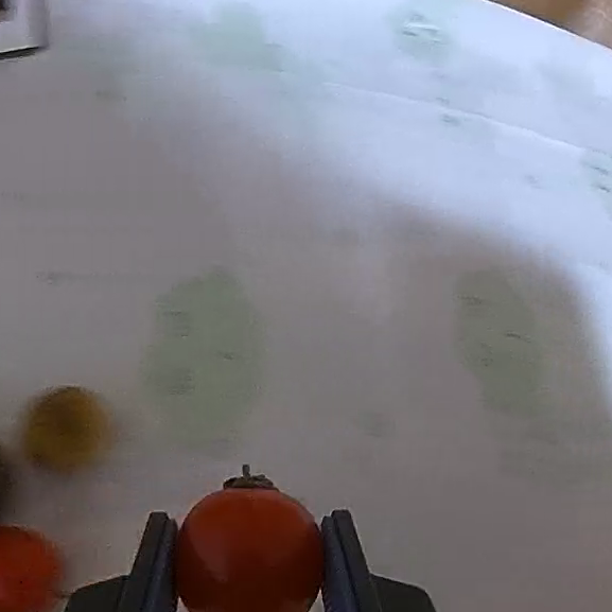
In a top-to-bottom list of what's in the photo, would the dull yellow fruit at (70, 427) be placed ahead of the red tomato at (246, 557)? yes
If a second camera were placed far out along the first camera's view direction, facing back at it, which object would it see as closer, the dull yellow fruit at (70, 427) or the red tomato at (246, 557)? the dull yellow fruit
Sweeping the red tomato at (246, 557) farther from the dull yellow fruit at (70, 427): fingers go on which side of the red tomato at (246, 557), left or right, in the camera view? left
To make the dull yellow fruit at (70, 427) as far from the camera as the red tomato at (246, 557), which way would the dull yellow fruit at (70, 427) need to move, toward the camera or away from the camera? toward the camera
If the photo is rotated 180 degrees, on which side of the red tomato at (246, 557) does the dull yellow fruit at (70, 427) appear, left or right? right
